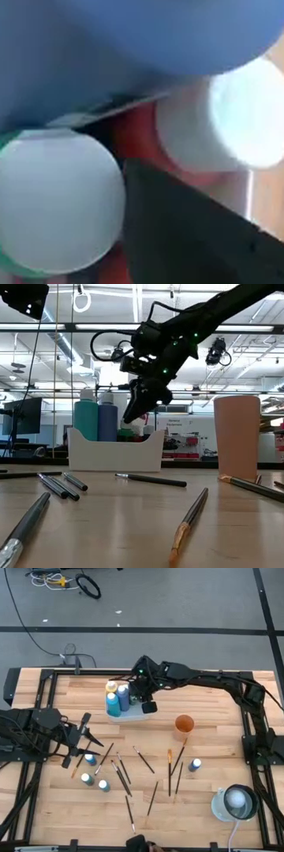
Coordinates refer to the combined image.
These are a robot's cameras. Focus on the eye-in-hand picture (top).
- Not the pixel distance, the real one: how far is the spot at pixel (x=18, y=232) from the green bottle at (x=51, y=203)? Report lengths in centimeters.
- 0.8 cm
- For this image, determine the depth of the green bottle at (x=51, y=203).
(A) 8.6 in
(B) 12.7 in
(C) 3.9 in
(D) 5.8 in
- (C) 3.9 in
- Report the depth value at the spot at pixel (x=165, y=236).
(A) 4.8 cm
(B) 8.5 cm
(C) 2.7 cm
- (B) 8.5 cm
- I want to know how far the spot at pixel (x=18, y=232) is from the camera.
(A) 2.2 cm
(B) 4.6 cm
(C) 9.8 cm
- (C) 9.8 cm
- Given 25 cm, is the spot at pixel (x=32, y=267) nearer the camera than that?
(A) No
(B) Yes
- (B) Yes
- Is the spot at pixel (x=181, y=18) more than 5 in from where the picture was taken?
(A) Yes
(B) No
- (B) No
